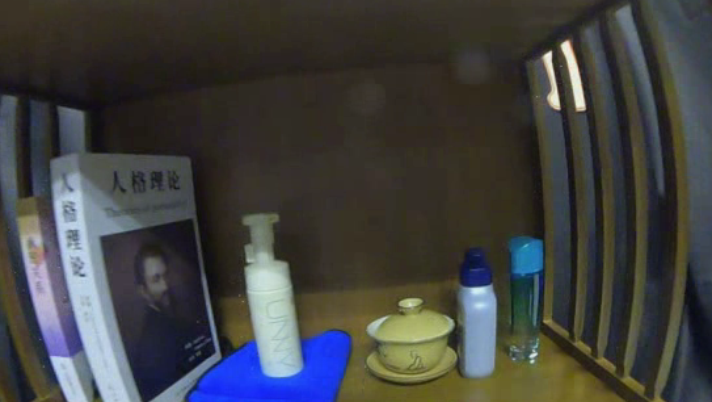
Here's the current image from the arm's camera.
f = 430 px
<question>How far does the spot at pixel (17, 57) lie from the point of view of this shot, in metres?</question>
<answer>Approximately 0.250 metres</answer>
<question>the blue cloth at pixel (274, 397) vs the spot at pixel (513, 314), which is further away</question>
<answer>The spot at pixel (513, 314)</answer>
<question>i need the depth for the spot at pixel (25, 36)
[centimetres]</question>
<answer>Approximately 22.2 centimetres</answer>
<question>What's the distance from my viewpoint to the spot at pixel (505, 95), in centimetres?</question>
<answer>Approximately 48.5 centimetres</answer>
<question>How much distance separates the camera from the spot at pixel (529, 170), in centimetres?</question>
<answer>Approximately 49.0 centimetres</answer>
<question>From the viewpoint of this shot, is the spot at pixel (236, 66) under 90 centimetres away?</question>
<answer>Yes</answer>
